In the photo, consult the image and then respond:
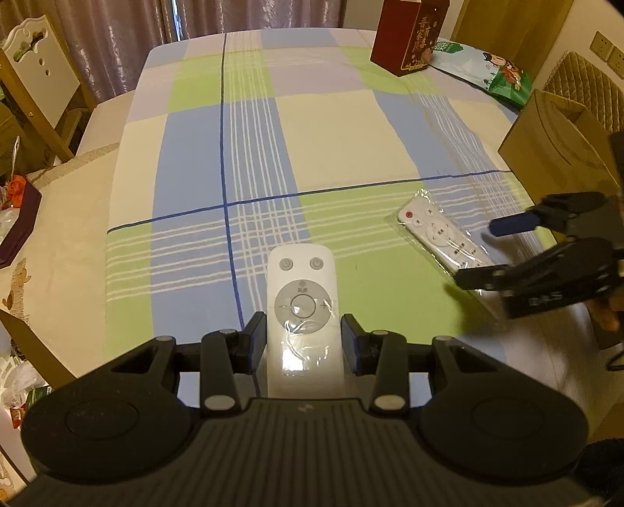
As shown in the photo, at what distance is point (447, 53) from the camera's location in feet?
1.484

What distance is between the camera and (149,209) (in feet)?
0.859

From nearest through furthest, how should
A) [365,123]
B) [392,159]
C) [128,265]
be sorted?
[128,265] → [392,159] → [365,123]

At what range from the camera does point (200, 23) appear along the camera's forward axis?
39.81 inches

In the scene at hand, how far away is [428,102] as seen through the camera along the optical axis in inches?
15.34

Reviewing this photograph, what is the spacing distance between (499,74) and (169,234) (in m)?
0.634

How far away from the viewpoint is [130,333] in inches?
8.05

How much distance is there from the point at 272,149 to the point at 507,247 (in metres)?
0.290

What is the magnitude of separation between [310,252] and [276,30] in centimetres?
55.5

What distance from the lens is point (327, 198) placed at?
0.931 ft

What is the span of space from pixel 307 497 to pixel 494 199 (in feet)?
1.231

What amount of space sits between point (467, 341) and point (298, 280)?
0.566ft

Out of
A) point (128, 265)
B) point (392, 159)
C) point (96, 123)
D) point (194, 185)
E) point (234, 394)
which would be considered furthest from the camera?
point (96, 123)

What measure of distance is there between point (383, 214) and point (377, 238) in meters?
0.030

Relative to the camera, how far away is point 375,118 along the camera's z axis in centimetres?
35.2

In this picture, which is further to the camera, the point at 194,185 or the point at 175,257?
the point at 194,185

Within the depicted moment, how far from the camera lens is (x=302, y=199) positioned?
0.280 meters

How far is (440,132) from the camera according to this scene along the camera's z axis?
35.5cm

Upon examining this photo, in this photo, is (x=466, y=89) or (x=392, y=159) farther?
(x=466, y=89)

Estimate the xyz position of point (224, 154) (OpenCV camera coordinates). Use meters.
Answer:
(-0.089, -0.104, 0.300)

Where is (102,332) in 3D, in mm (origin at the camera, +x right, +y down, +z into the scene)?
(-389, 159, 441)

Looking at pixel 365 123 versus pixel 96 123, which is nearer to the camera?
pixel 365 123

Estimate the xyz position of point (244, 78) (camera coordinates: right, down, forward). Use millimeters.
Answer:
(-91, -254, 376)
